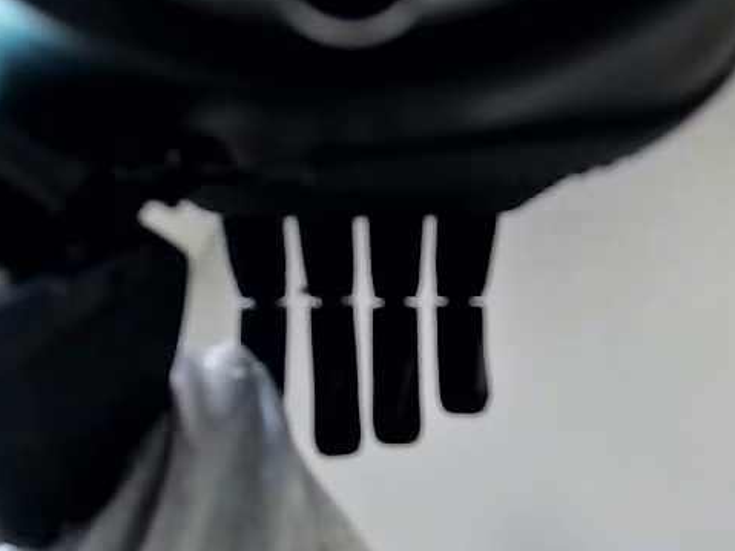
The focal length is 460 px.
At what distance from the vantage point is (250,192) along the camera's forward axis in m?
0.074

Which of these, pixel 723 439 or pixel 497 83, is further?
pixel 723 439

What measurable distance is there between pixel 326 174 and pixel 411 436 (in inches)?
3.02

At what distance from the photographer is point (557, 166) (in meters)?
0.068

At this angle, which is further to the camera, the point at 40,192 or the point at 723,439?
the point at 723,439

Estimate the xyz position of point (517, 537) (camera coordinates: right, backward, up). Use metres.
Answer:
(0.155, -0.448, -0.270)

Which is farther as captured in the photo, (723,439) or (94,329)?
(723,439)

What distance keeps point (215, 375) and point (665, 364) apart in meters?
0.479

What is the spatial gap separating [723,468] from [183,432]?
0.480m

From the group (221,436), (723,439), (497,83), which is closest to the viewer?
(497,83)

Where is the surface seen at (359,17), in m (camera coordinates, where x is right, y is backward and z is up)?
(-0.001, -0.054, 0.028)

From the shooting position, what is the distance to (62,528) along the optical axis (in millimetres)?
71

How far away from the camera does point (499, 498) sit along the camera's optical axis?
47.2 cm

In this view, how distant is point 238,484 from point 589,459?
0.463 meters

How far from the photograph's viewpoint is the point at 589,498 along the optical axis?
428mm

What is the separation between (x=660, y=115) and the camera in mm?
62

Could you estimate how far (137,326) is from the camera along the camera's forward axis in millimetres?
69

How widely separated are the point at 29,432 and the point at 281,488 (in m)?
0.039

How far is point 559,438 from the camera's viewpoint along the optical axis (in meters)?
0.466

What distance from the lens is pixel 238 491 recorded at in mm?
77

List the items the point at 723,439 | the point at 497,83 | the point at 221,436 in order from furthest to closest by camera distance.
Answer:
the point at 723,439
the point at 221,436
the point at 497,83

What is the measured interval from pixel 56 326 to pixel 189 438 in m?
0.031

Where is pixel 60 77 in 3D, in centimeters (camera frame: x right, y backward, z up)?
(-3.5, -5.7, 2.2)
